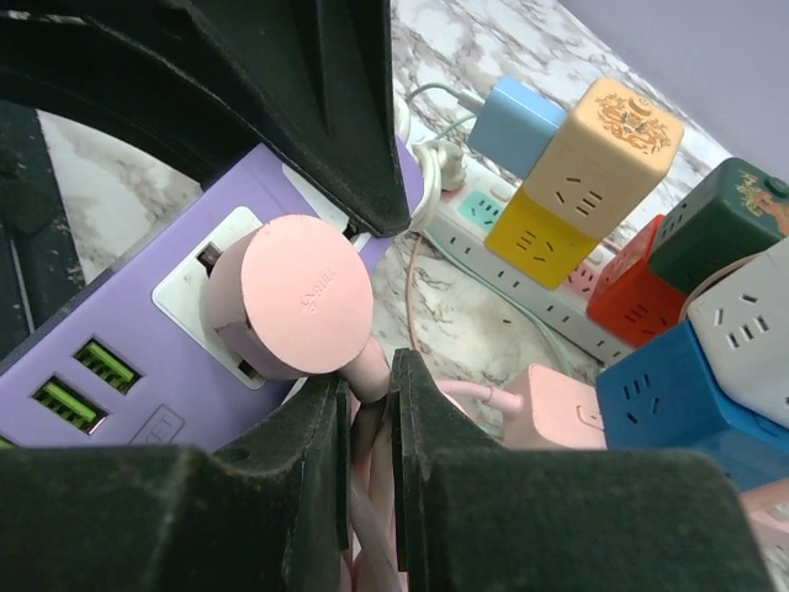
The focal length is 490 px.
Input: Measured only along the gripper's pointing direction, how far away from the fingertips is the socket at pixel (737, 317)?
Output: ~4 centimeters
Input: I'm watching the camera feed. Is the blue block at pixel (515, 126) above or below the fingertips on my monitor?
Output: above
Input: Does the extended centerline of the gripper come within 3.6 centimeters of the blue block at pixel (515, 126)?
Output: no
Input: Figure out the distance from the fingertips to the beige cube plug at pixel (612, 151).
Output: ~17 centimeters
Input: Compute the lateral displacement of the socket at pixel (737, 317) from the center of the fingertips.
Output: right 15 centimeters
